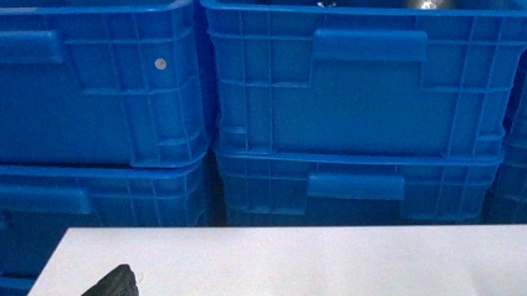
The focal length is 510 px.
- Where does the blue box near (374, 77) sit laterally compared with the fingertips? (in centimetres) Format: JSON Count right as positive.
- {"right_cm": 6.4}
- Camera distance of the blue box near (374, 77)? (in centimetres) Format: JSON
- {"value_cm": 48.7}
